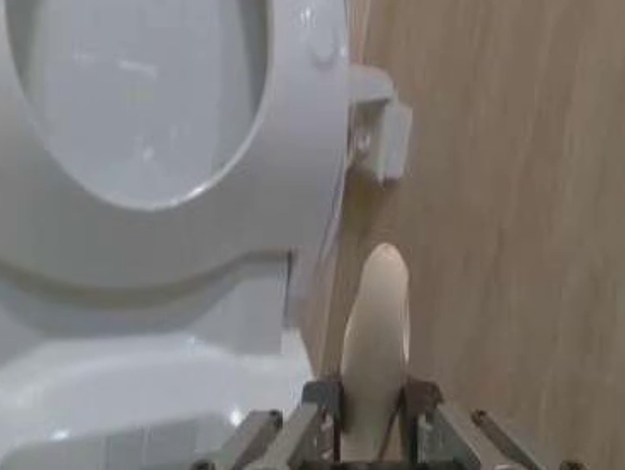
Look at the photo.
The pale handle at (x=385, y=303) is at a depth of 171 millimeters.
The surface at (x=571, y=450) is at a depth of 652 millimeters.
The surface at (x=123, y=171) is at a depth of 499 millimeters.
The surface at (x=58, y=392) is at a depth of 464 millimeters.
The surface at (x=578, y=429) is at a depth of 645 millimeters.
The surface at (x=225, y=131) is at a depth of 530 millimeters.
